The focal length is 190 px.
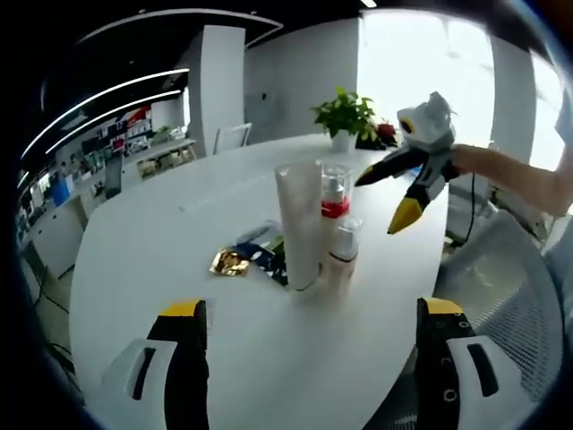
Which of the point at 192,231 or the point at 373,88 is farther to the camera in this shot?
the point at 373,88

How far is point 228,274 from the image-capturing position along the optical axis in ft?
0.917

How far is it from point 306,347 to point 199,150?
2.902 meters

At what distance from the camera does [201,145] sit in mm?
2249

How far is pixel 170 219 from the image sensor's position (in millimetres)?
410

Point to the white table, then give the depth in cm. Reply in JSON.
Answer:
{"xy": [161, 224], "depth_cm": 39.2}

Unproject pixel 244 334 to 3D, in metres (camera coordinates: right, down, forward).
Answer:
(-0.075, 0.143, 0.198)

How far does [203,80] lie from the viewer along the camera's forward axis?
167.9 cm

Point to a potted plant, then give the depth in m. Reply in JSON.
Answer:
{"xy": [345, 116], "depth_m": 0.871}

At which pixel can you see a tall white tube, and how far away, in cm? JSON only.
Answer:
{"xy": [300, 224], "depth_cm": 17.2}

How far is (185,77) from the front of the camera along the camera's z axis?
319.1cm

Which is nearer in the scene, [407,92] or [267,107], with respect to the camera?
[407,92]

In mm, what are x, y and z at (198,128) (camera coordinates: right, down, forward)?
(-1490, -1284, 2127)

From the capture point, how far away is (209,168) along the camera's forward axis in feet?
2.470

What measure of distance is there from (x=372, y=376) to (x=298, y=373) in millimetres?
85

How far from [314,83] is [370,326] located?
2783 mm

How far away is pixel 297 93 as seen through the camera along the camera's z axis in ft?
7.596

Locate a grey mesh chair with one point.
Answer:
[510, 296]

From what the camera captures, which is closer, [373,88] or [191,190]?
[191,190]

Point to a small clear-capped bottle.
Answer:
(343, 255)

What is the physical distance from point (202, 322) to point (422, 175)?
0.858 feet

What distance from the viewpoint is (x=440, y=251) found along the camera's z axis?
318 millimetres
